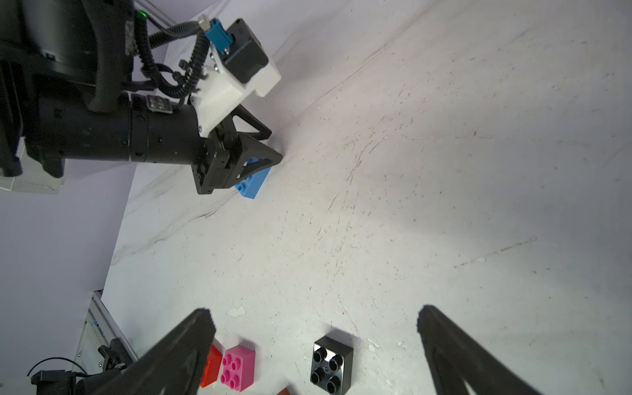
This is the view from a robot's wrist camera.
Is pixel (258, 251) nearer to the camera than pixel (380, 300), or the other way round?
Pixel (380, 300)
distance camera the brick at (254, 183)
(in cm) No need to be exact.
About 30 cm
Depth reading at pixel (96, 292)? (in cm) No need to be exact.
About 59 cm
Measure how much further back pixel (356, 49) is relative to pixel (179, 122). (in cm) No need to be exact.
About 6 cm
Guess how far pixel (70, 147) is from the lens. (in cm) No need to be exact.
About 16 cm
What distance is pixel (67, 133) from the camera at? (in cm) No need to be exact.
About 16 cm
